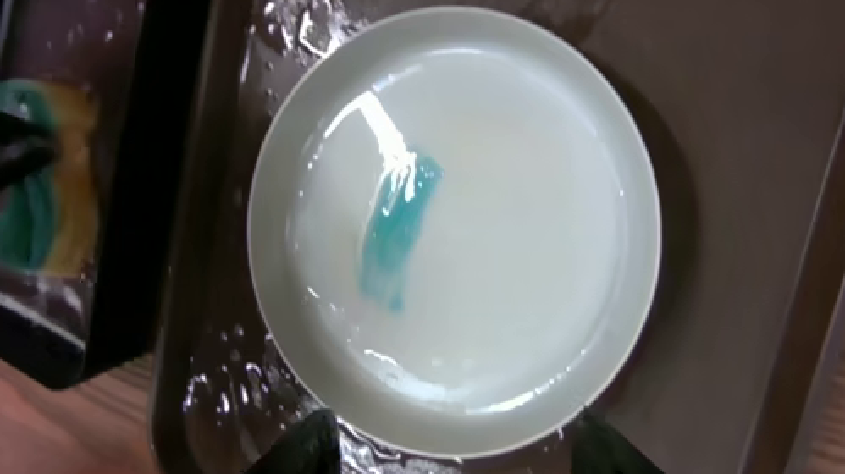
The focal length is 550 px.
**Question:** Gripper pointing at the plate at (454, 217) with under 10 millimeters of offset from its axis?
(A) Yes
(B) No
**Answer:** B

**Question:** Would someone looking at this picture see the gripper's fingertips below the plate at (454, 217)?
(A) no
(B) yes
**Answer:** B

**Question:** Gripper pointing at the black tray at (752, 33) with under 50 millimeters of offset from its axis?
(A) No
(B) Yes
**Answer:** A

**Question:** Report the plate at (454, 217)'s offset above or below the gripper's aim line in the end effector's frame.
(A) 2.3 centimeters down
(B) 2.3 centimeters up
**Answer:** A

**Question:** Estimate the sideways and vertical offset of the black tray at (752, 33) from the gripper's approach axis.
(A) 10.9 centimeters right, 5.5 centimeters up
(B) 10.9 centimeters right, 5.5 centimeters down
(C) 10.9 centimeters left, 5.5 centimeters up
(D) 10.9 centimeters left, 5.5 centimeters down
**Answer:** A

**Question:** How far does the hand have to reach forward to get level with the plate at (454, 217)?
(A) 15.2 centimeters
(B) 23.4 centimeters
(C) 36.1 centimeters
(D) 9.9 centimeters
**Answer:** A

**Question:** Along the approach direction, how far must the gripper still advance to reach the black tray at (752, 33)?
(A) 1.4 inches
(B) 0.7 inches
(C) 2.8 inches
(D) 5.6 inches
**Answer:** D

